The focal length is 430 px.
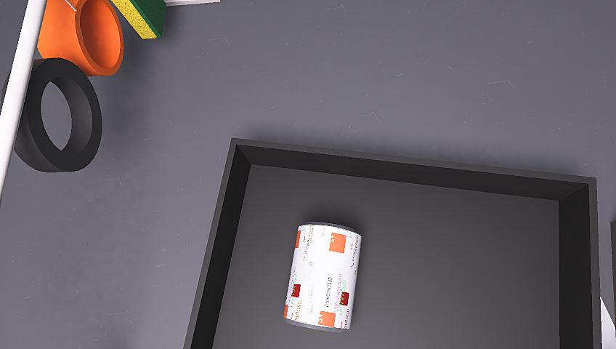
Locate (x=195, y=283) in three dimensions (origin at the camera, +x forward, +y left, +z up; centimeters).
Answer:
(53.8, 14.1, -13.7)

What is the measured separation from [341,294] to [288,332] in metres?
0.101

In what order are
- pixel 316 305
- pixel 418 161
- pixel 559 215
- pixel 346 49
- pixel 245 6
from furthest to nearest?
pixel 245 6 > pixel 346 49 > pixel 559 215 > pixel 418 161 > pixel 316 305

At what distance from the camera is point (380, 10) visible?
2.063 feet

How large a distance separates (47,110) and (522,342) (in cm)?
71.1

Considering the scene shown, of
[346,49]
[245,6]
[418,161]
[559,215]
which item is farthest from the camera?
[245,6]

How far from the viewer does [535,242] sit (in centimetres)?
50.1

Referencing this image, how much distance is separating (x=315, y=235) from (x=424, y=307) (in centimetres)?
15.7

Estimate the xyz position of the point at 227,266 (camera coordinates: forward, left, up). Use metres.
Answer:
(0.526, 0.100, -0.113)

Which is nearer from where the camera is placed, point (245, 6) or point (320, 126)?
point (320, 126)

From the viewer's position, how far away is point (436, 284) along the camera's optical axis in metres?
0.500

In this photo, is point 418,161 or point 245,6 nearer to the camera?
point 418,161

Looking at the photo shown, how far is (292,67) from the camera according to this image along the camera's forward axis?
61.7 centimetres

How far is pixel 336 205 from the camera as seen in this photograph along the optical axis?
21.39 inches

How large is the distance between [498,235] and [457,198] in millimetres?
63

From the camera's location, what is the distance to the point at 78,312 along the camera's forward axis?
0.544 metres

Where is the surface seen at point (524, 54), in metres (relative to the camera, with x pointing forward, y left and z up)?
(0.580, -0.293, 0.162)

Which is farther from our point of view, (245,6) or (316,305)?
(245,6)

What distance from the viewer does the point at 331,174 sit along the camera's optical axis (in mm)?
557

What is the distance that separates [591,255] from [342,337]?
0.274 meters

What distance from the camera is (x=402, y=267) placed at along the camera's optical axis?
51.0 cm

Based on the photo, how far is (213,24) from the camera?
2.156ft

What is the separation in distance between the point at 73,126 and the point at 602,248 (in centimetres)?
61.2
